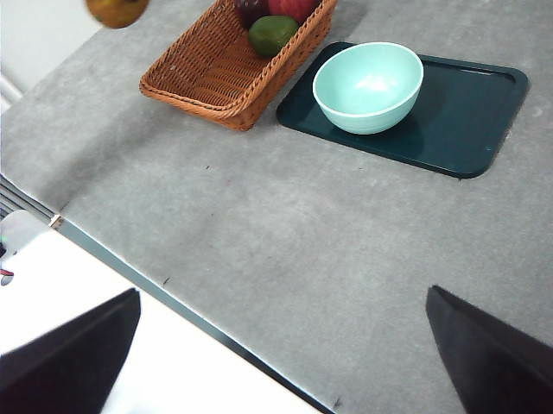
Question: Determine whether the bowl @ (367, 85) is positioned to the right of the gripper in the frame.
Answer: Yep.

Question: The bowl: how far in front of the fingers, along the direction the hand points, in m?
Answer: 0.399

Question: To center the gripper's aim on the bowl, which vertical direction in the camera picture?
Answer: up

